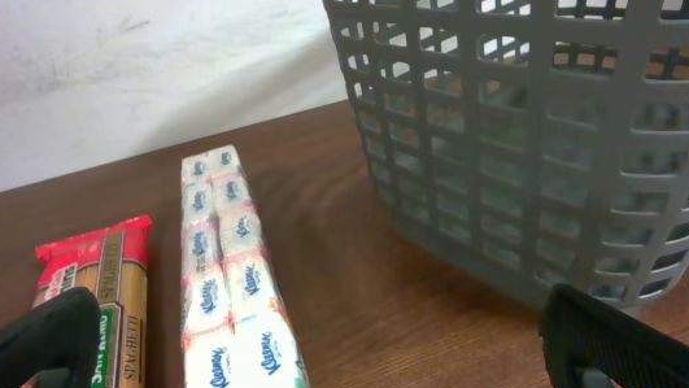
The tissues near (238, 284), relative to the gripper: left side or right side?
left
The tissues near (238, 284): how far in front of the fingers, along the direction the hand points?
0.122 m
